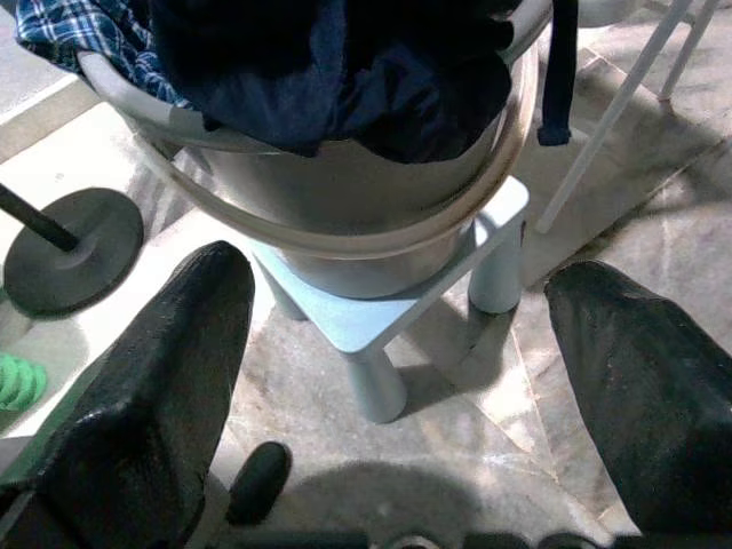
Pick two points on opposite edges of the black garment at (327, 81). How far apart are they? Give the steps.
Physical size: about 15.7 cm
Endpoints: (170, 81), (509, 81)
Apparent size = 509 - 170 = 339 px
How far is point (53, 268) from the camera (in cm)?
92.1
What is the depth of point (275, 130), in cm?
20.2
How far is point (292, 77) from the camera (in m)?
0.195
